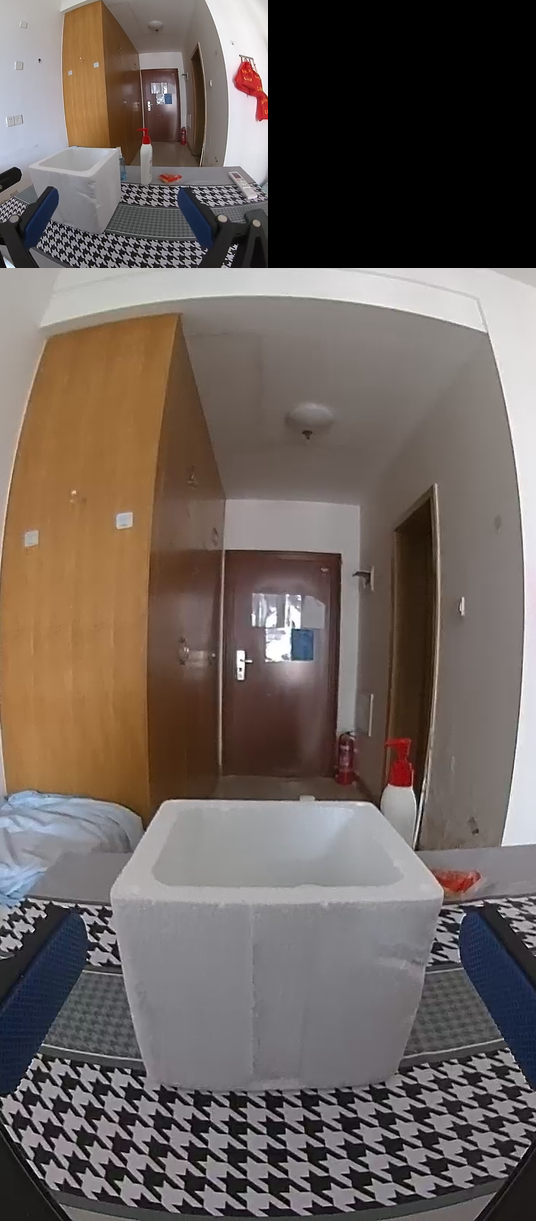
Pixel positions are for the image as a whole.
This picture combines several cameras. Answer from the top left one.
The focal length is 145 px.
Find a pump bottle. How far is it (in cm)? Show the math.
Location: (146, 161)
Edges: (144, 127), (147, 185)
Size in the image = sqrt((147 - 144)^2 + (185 - 127)^2) = 58 px
Actual size: about 19.9 cm
Depth = focal length * actual size / size in the image = 145 * 19.9 / 58 = 49.8 cm
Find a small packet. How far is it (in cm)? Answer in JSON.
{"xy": [170, 177], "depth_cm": 48.4}
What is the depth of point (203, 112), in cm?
234.1
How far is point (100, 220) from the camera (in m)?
0.281
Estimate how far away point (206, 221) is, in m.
0.064
